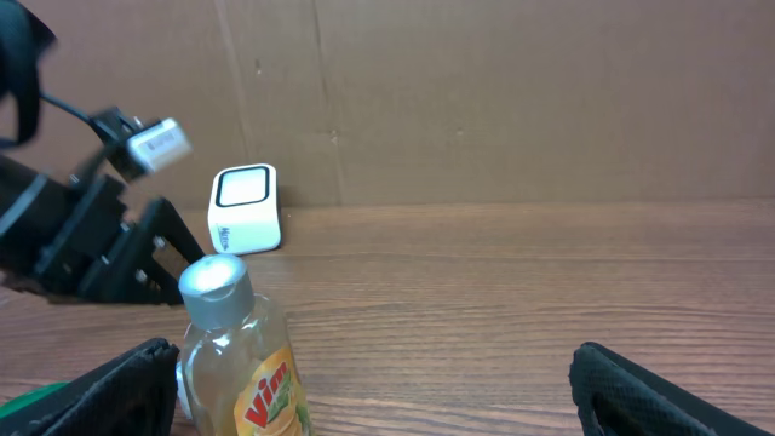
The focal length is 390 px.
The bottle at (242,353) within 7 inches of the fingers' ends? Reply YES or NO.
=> YES.
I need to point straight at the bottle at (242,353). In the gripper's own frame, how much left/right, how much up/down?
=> 2.7 inches to the left and 2.7 inches down.
